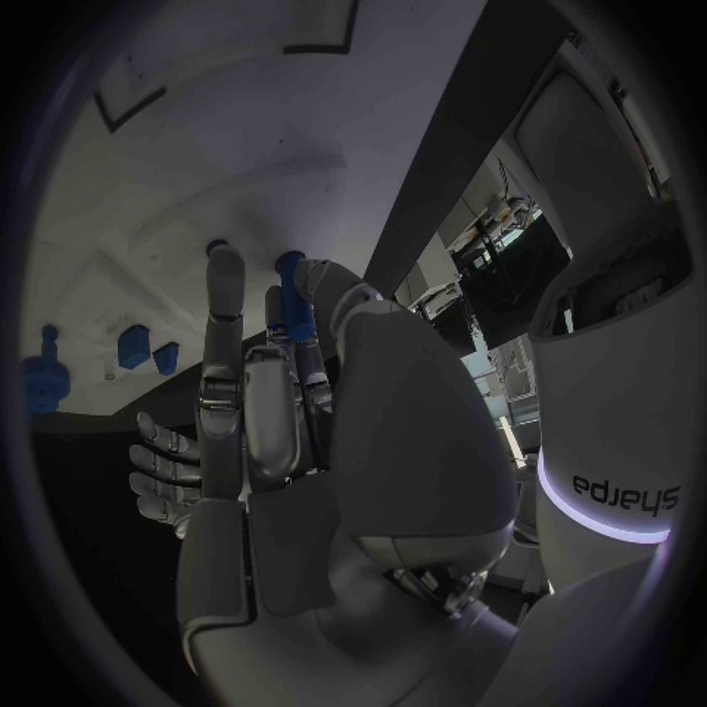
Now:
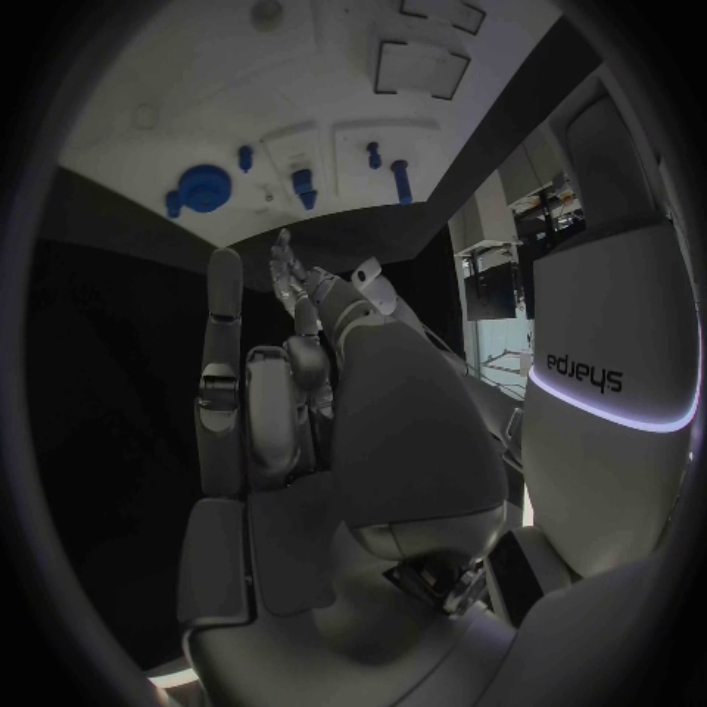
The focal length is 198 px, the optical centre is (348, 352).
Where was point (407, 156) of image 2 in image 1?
[298, 242]
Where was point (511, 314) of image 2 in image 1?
[470, 347]
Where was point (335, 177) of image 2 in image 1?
[191, 316]
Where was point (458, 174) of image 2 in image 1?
[396, 240]
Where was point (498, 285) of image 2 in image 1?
[451, 329]
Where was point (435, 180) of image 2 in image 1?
[362, 261]
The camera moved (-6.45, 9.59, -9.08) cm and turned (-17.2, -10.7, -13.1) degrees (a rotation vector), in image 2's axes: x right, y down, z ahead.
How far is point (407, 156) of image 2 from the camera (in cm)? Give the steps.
Same point in image 1: (298, 242)
Lens distortion: too large to triangulate
Depth ≈ 18.6 cm
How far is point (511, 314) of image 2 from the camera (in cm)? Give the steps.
Same point in image 1: (470, 347)
Lens distortion: too large to triangulate
Depth ≈ 118.7 cm
